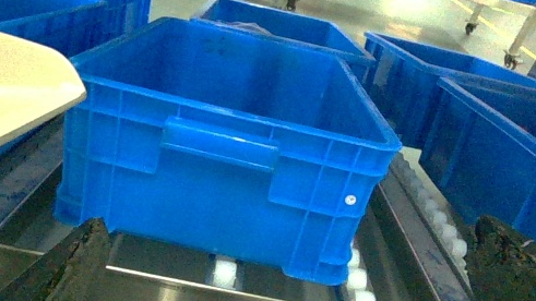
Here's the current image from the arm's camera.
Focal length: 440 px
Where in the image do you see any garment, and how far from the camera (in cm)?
The camera can't see the garment from here.
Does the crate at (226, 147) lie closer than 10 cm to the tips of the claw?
no
